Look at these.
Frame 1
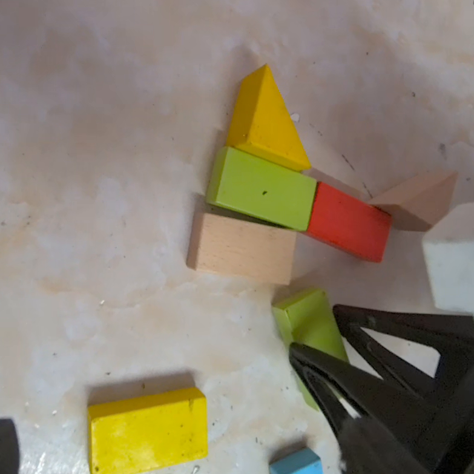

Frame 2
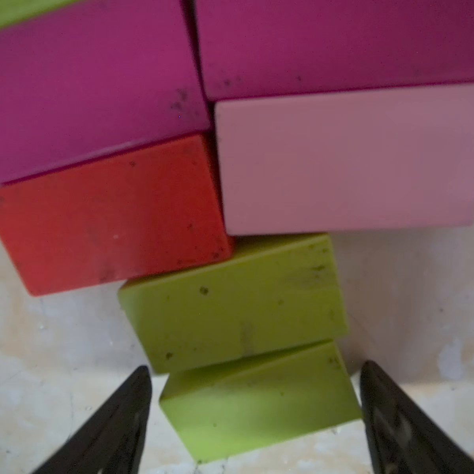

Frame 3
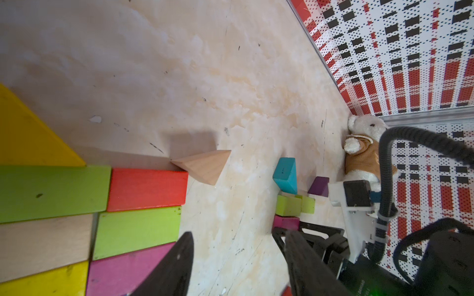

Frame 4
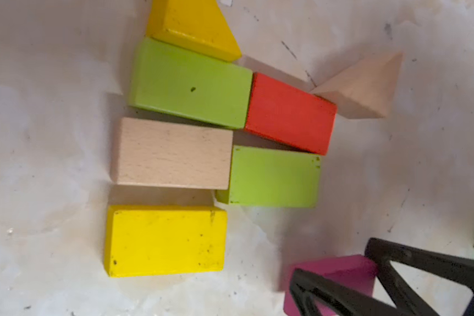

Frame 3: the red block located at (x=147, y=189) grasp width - 3 centimetres
